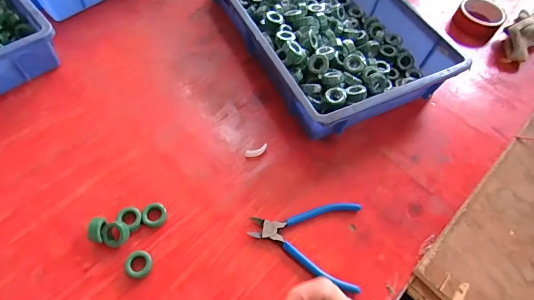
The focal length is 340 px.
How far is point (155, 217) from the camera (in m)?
0.443
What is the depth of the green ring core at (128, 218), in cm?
44.2
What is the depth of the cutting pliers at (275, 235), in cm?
45.0
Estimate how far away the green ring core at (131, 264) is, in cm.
41.4
